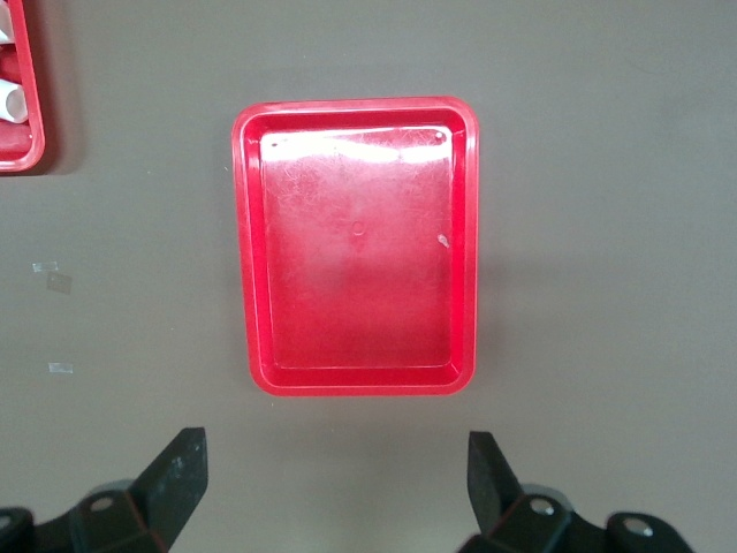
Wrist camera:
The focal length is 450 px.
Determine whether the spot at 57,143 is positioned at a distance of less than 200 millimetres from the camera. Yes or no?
No

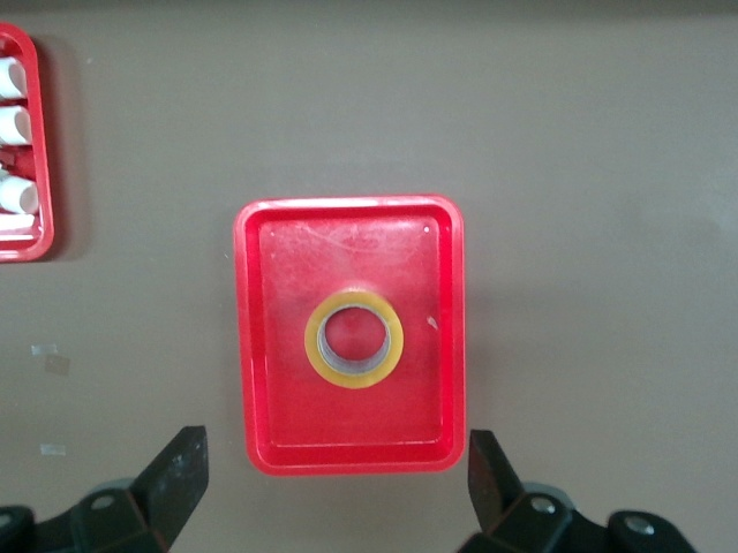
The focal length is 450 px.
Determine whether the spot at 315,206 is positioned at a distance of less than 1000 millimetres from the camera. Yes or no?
Yes

